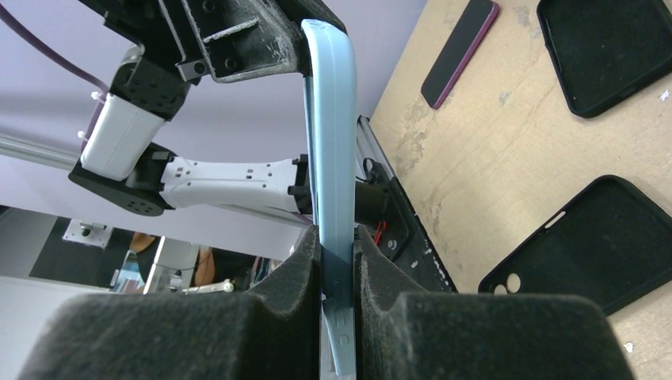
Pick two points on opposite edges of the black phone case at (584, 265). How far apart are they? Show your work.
Actual span ≈ 7.9 cm
Edges: (546, 222), (621, 307)
Span in the image = sqrt((621 - 546)^2 + (307 - 222)^2) = 113 px
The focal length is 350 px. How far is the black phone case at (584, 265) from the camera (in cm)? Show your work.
Distance from the camera = focal length * actual span / span in the image = 350 * 7.9 / 113 = 24.5 cm
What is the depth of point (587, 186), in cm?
24.6
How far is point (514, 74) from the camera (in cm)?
35.9
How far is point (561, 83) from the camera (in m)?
0.289
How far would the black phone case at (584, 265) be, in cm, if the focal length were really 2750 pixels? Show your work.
Distance from the camera = focal length * actual span / span in the image = 2750 * 7.9 / 113 = 192.3 cm
